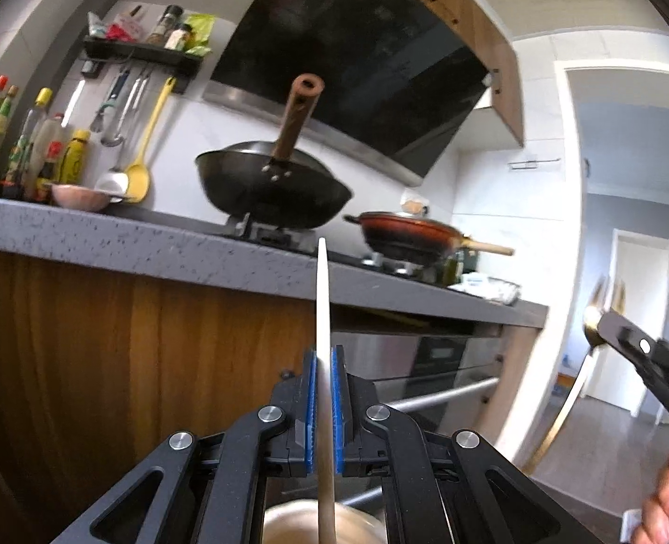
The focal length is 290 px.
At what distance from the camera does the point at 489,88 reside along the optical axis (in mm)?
885

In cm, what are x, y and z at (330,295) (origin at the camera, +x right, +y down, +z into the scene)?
(-0.4, 2.5, 32.0)

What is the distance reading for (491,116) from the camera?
949 mm

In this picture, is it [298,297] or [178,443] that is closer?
[178,443]

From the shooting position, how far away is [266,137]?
0.838 metres

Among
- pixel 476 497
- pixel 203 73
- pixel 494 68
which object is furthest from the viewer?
pixel 494 68

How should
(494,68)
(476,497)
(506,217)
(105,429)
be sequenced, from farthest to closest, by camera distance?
(506,217) → (494,68) → (105,429) → (476,497)

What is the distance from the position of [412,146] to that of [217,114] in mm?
713

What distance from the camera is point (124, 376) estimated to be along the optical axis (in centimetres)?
22.7

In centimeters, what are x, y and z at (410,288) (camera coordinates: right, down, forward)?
(10.6, 2.3, 39.4)

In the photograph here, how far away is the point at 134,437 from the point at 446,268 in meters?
1.114

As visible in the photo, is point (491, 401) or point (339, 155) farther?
point (339, 155)

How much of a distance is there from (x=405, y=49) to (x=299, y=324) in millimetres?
937

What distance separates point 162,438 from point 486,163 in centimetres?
158.1

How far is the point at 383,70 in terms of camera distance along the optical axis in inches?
30.58

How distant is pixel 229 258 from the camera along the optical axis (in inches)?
9.95

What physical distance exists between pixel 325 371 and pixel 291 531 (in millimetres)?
101

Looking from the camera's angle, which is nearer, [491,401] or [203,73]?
[203,73]

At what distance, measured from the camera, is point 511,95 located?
0.964 metres

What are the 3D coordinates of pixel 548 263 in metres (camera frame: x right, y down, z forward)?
(0.882, -0.048, 0.951)

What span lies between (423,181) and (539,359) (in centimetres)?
93.2

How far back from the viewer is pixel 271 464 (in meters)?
0.062

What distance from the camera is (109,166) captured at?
1.871ft
